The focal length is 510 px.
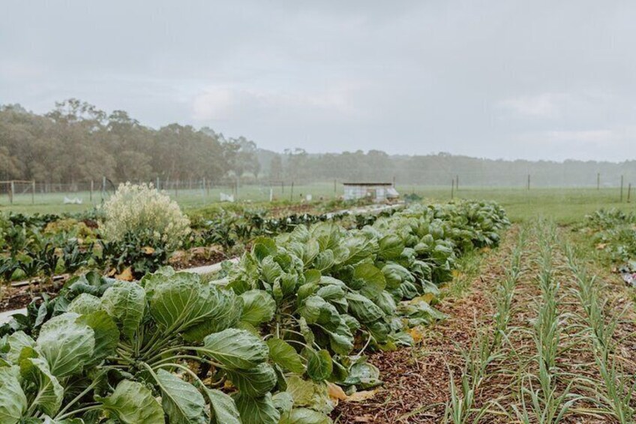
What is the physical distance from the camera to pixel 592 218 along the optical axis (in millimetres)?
12125

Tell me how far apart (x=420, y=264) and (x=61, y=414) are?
343 cm

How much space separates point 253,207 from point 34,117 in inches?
1219

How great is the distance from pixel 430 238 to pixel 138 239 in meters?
2.84

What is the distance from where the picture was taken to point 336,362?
91.5 inches

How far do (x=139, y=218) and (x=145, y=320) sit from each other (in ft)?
17.0

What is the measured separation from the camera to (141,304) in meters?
1.47

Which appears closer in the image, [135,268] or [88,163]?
[135,268]

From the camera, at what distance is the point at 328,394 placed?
7.29 feet

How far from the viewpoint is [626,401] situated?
195cm

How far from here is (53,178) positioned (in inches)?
1420

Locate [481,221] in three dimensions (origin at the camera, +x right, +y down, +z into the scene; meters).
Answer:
(2.57, 0.15, 8.05)

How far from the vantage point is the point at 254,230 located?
7.15m

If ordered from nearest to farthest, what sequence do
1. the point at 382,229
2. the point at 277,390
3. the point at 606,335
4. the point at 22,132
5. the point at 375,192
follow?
1. the point at 277,390
2. the point at 606,335
3. the point at 382,229
4. the point at 375,192
5. the point at 22,132

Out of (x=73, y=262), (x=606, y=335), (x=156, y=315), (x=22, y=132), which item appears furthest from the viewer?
(x=22, y=132)

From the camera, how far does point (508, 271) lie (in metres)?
4.37

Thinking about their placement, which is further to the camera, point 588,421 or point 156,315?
point 588,421

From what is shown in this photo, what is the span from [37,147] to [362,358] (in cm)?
3850

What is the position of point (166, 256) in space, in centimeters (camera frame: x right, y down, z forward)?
(-142, 41, 480)

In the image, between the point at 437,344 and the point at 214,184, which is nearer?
the point at 437,344

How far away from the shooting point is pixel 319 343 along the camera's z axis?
2408 mm

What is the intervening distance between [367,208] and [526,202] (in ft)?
39.4

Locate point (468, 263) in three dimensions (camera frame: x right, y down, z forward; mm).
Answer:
(1647, 559, 5629)
